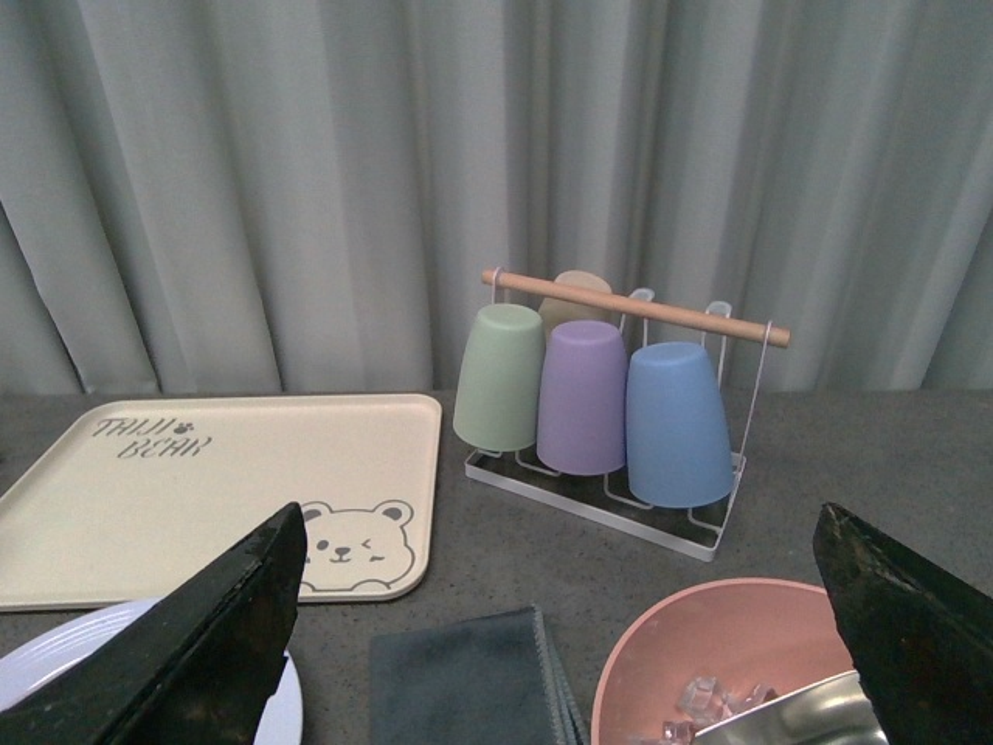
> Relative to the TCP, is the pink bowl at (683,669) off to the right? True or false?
True
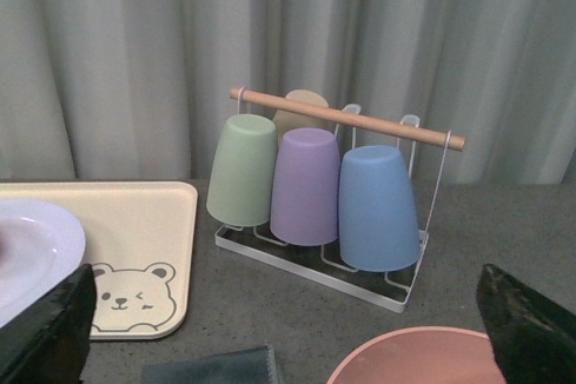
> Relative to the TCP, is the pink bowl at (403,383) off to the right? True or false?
True
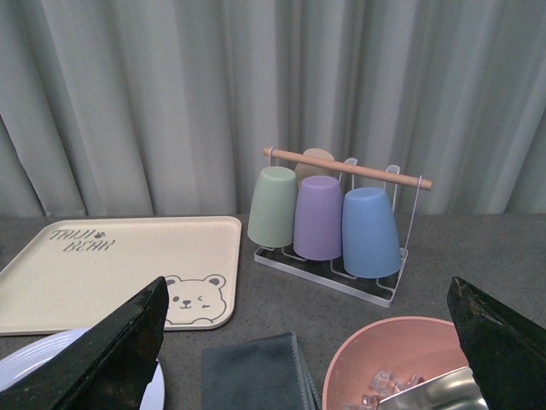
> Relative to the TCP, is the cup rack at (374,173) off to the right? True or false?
True
